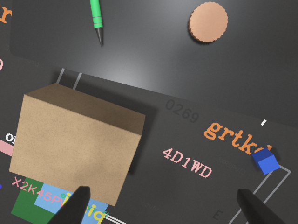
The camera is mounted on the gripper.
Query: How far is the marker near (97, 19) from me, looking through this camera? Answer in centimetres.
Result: 32.5 cm
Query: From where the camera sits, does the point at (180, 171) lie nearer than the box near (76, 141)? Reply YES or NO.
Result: NO
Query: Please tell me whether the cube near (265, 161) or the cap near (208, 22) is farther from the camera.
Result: The cube
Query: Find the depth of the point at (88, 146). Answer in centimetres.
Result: 29.7 cm
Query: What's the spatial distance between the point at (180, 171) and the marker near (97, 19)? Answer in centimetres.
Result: 28.3 cm
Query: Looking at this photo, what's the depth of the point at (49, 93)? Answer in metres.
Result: 0.313 m
